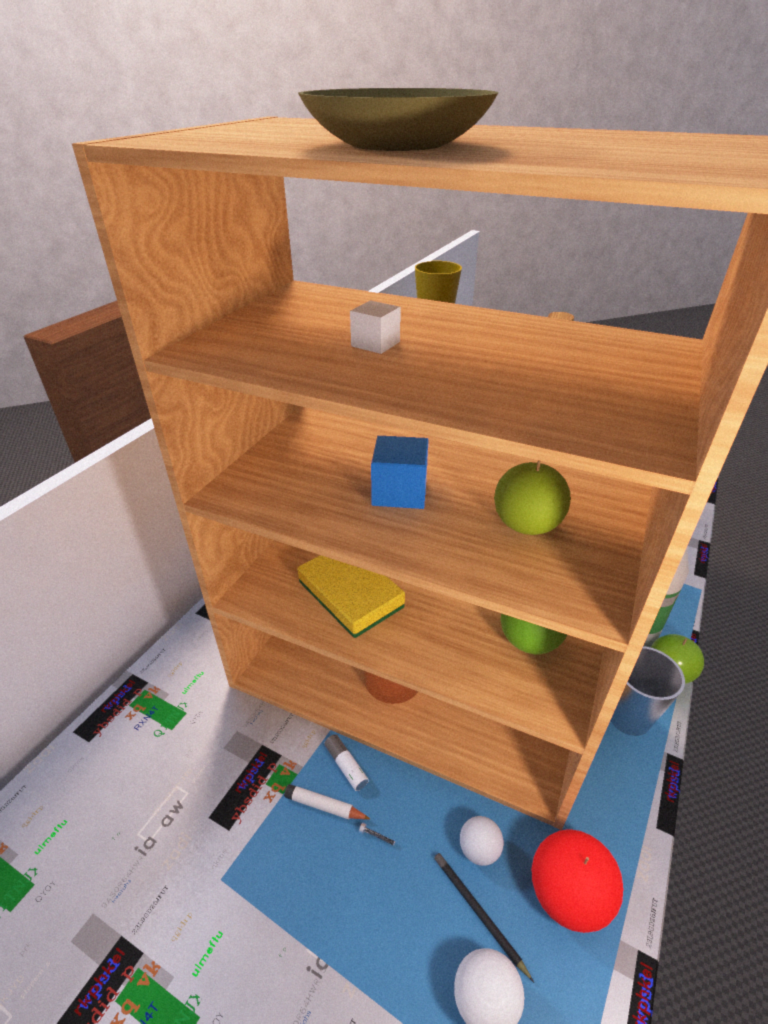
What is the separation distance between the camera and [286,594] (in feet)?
2.133

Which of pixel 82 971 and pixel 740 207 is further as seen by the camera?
pixel 82 971

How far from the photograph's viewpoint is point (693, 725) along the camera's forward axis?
1.345m

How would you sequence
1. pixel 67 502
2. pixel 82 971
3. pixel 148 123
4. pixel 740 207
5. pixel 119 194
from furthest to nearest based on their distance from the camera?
pixel 148 123 > pixel 67 502 > pixel 82 971 > pixel 119 194 > pixel 740 207

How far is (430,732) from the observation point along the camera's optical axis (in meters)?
0.674

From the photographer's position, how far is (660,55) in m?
2.633

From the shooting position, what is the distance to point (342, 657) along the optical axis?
0.583m

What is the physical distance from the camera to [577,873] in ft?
1.641

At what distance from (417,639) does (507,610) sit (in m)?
0.176

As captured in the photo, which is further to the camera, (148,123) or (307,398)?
(148,123)

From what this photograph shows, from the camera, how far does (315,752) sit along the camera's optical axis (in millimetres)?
664

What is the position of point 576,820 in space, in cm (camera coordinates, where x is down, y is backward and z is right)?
(32.6, -60.4, 20.4)

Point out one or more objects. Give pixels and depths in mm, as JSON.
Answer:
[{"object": "cup", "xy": [652, 682], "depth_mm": 683}, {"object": "marker", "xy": [323, 803], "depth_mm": 606}]

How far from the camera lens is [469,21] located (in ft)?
7.572

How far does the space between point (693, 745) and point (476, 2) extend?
276.5cm

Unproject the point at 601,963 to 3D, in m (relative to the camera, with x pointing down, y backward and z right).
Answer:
(0.402, -0.509, 0.194)

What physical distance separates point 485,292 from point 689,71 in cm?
134.2

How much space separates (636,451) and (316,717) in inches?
19.80
